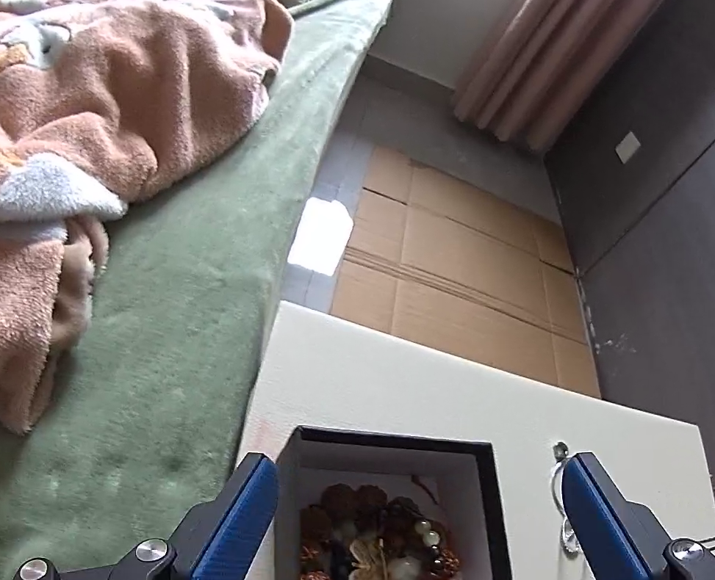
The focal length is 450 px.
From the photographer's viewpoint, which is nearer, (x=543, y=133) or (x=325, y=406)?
(x=325, y=406)

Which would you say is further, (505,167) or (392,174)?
(505,167)

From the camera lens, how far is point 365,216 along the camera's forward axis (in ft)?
3.54

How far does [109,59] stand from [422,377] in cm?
34.3

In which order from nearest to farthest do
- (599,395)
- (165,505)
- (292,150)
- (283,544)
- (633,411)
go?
(283,544)
(165,505)
(633,411)
(292,150)
(599,395)

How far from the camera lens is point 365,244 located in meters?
1.02

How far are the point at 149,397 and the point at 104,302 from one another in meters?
0.07

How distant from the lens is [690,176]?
0.86 m

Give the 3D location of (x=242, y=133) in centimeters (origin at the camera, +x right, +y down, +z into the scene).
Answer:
(-10.4, -13.9, 37.6)

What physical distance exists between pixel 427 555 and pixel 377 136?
128.7 cm

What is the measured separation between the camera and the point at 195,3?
0.40 metres

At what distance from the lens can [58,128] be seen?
0.773 ft

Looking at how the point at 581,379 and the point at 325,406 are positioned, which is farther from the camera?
the point at 581,379

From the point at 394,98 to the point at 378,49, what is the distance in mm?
205

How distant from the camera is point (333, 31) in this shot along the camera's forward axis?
648mm

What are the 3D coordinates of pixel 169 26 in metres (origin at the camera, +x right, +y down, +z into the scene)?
(-0.169, -0.230, 0.320)

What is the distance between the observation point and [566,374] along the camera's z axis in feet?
3.17

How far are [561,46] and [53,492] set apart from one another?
5.182ft

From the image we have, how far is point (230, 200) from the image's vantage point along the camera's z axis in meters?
0.34

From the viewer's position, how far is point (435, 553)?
7.40 inches

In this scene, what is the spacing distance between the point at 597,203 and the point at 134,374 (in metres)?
1.34

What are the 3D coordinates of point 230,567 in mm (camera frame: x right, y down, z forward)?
(-29, 57, 80)

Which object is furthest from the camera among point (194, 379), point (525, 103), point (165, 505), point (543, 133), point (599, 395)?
point (543, 133)
